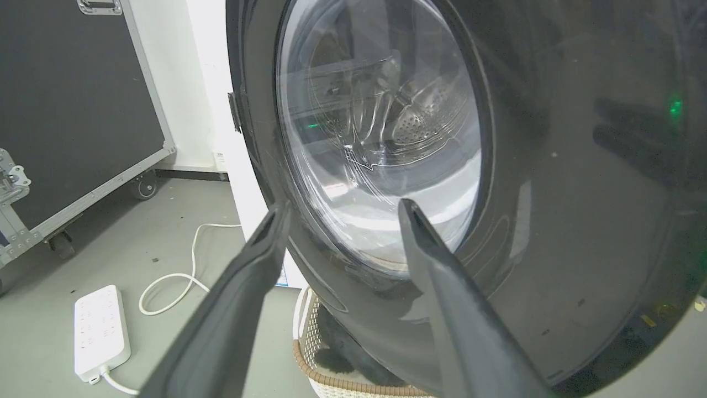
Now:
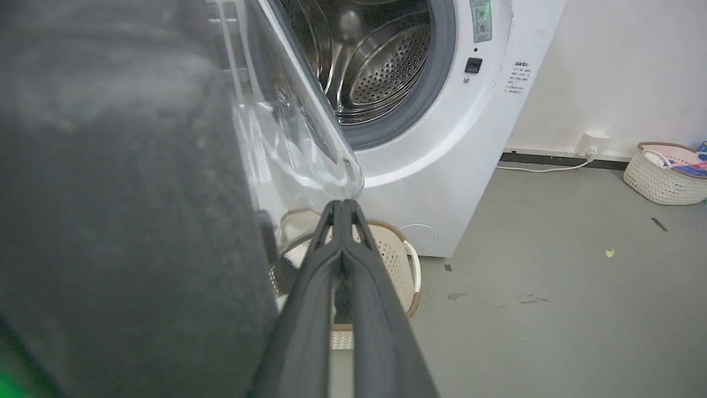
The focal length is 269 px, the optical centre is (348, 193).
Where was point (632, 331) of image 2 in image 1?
out of view
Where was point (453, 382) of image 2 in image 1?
out of view
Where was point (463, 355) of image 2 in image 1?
out of view
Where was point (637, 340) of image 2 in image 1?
out of view
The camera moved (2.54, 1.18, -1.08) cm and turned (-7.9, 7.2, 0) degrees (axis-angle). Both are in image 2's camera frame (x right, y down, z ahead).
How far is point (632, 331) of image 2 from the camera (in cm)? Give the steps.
Same point in image 1: out of view, so can't triangulate
Depth by eye ≈ 57.7 cm
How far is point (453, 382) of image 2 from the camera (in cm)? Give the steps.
Same point in image 1: out of view, so can't triangulate
Depth by eye ≈ 49.6 cm
